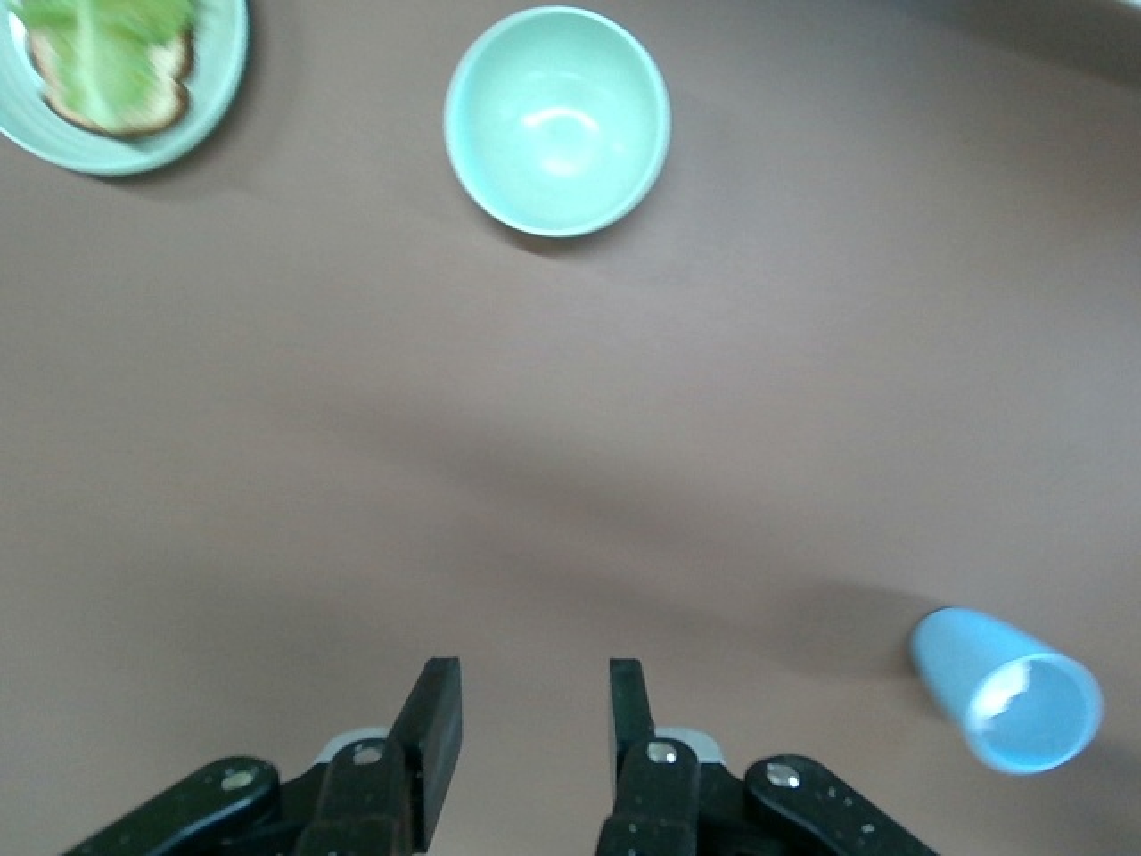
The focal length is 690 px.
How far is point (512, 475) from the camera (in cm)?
51.0
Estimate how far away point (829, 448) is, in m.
0.503
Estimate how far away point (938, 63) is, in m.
0.462
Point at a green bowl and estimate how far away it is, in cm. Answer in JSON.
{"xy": [555, 120], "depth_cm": 46.1}
